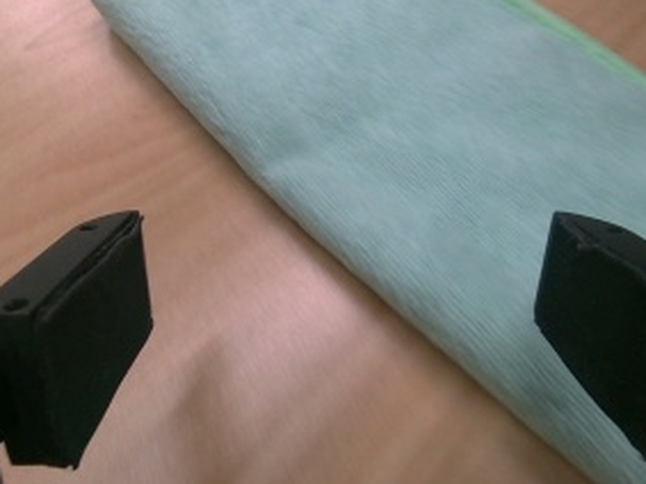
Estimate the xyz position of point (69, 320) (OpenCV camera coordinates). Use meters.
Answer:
(-0.037, 0.012, 0.071)

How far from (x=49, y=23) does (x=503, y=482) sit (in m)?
0.21

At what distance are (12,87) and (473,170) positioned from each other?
0.16m

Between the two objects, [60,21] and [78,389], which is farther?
[60,21]

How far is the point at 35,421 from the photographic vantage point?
67 mm

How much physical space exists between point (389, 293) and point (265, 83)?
81mm

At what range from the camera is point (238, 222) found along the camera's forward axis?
0.15 m

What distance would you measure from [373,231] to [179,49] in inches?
3.66

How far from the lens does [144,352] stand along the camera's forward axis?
130 millimetres

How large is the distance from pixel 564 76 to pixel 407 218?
0.08m

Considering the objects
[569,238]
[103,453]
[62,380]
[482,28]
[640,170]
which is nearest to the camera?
[62,380]

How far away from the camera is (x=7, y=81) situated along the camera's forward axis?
17.2 cm

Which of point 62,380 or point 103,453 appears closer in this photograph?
point 62,380

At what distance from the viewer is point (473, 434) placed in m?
0.12

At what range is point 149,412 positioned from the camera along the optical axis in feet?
0.40

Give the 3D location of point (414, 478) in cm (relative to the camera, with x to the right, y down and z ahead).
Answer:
(2.2, 5.7, 11.8)

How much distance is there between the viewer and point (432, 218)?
145 millimetres

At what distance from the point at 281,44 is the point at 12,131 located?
0.10 meters

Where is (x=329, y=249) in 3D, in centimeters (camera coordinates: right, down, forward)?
(0.2, 0.2, 14.3)

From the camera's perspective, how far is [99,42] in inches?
7.14

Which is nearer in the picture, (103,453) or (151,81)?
(103,453)

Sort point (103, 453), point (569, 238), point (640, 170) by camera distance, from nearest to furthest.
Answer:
1. point (569, 238)
2. point (103, 453)
3. point (640, 170)

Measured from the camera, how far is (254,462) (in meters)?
0.12
